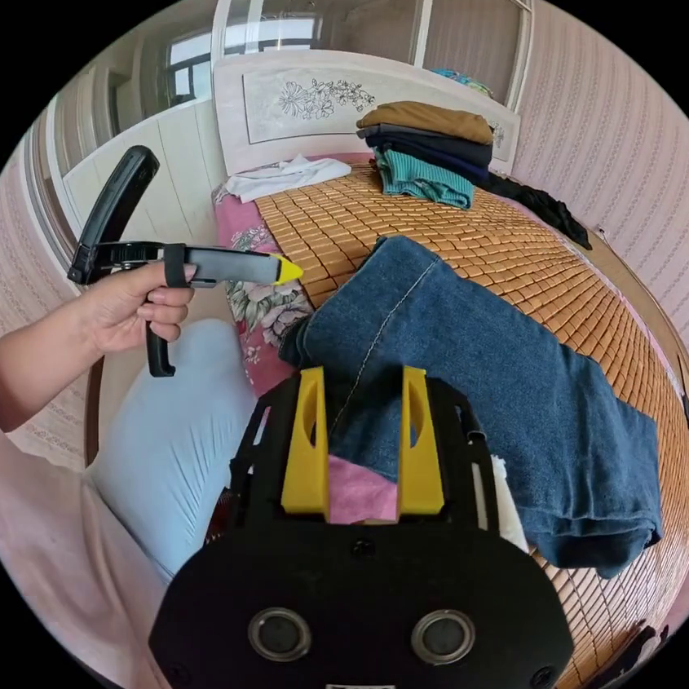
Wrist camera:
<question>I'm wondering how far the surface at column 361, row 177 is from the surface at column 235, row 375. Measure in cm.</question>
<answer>Roughly 66.5 cm.</answer>
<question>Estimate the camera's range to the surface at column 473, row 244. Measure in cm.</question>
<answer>Roughly 37.9 cm.</answer>
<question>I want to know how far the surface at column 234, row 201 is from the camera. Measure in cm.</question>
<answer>Approximately 50.7 cm.</answer>
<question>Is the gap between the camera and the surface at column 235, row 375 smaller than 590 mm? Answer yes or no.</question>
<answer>Yes.</answer>
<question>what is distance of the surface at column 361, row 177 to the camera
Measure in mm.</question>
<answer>It's about 604 mm away.</answer>
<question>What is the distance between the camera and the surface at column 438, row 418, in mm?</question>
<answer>80 mm or so.</answer>
